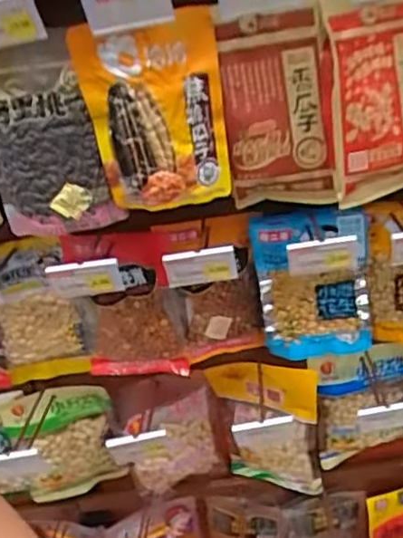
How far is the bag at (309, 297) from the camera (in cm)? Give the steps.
Edges: (309, 209), (309, 358)
Real size ≈ 22.4 cm
Apparent size = 358 - 209 = 149 px
Focal length ≈ 610 px
Depth = focal length × real size / apparent size = 610 × 22.4 / 149 = 91.7 cm
